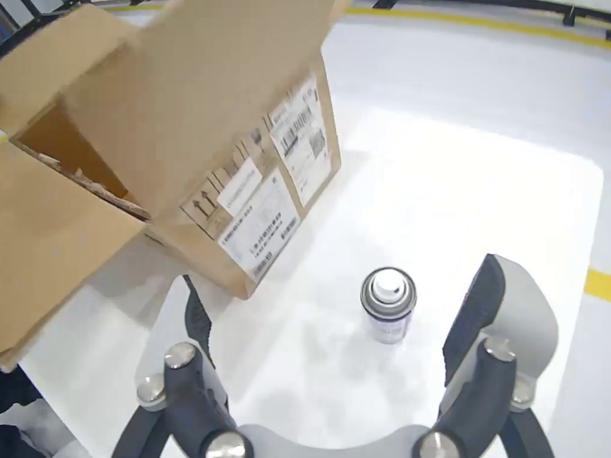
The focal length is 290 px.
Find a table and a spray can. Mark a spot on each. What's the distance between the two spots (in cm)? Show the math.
Table: pixel (479, 200), depth: about 35.7 cm
Spray can: pixel (388, 304), depth: about 21.5 cm
Difference in the image plane: about 17.1 cm
Depth difference = 35.7 - 21.5 = 14.2 cm
Distance = sqrt(difference in the image plane^2 + depth difference^2) = sqrt(17.1^2 + 14.2^2) = 22.2 cm
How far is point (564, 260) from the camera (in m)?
0.309
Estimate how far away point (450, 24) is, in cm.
176.2
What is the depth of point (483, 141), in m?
0.400
